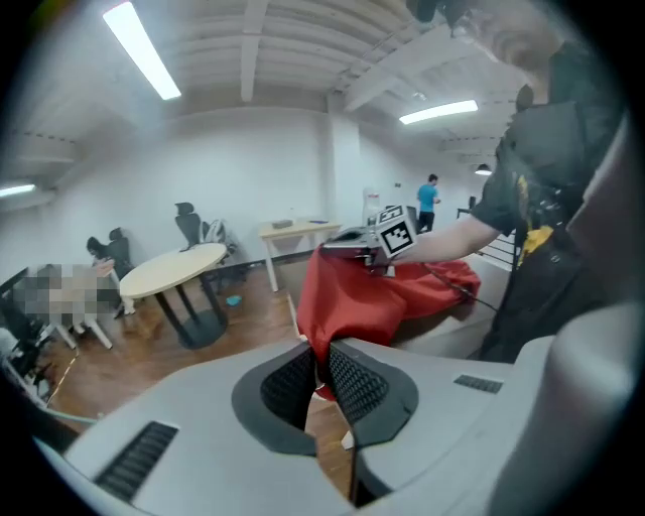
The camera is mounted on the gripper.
1. Relative to the camera, is point 235,320 farther off than point 239,264?
No.
2. Relative to the camera, is point 232,293 farther off than point 432,336?
Yes.
3. Relative to the camera, is point 239,184 farther off than point 420,171?
No.
